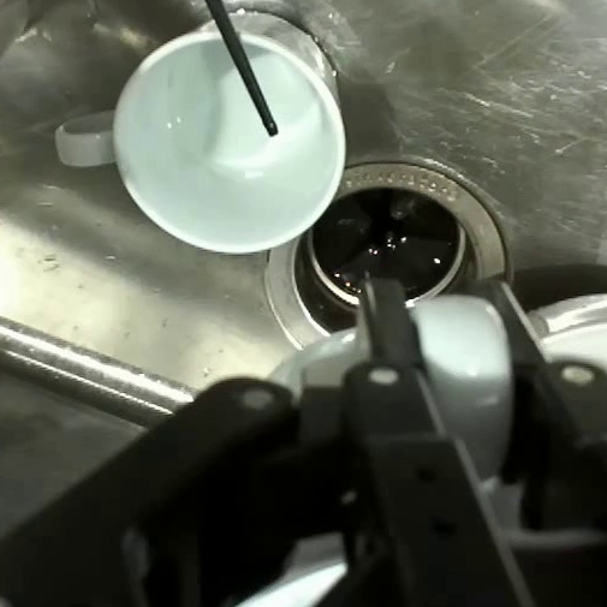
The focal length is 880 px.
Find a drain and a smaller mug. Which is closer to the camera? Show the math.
Drain: at (404, 228), depth ≈ 44.1 cm
Smaller mug: at (233, 186), depth ≈ 34.8 cm
Depths: 34.8 < 44.1
Answer: smaller mug
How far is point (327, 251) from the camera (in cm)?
44.5
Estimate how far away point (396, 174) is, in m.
0.404
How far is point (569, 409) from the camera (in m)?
0.120
